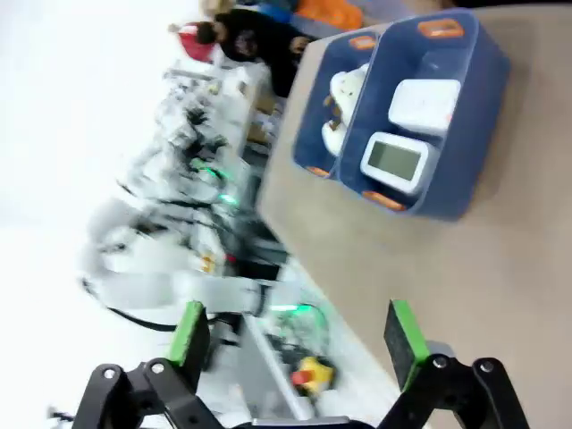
Is the spot at pixel column 467, row 315 or is the spot at pixel column 172, row 52 the farther one from the camera? -> the spot at pixel column 172, row 52
The spot at pixel column 525, row 115 is how far from the camera? -> 30.3 centimeters
How much distance separates the camera from the spot at pixel column 411, row 242? -> 46.1 centimeters
How far off is the spot at pixel column 411, row 242 from the spot at pixel column 348, row 397? -> 50.9 centimeters
Work out how far the spot at pixel column 95, row 346 is from the camera's viewpoint. -> 254.3 centimeters
